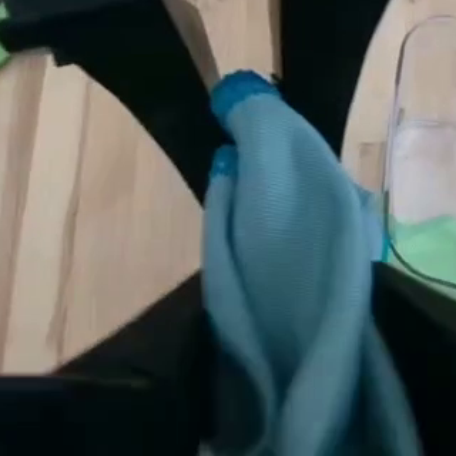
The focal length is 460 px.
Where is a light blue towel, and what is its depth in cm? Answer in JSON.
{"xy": [309, 389], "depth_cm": 7.1}
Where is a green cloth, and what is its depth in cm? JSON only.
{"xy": [436, 248], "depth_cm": 34.4}
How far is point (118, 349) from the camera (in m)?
0.065
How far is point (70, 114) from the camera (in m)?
0.411
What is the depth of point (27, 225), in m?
0.385
